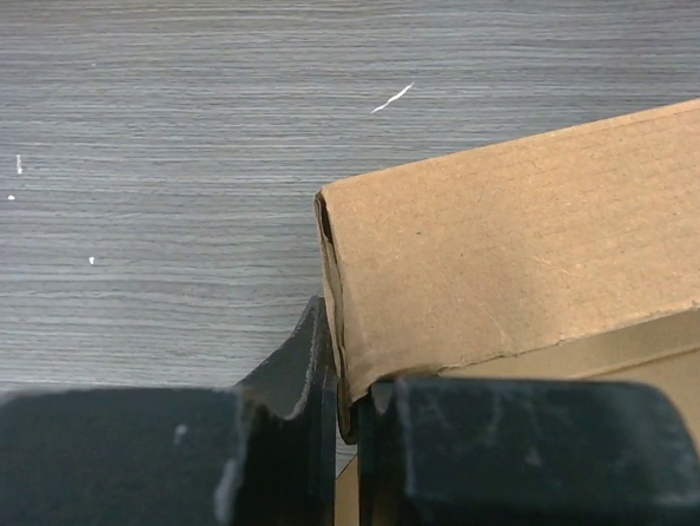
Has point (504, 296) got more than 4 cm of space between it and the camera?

Yes

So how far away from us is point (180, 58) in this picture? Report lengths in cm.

23.6 cm

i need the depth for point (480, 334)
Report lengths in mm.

95 mm

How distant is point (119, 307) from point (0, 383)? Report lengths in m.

0.058 m

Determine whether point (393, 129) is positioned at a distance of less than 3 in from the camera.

No

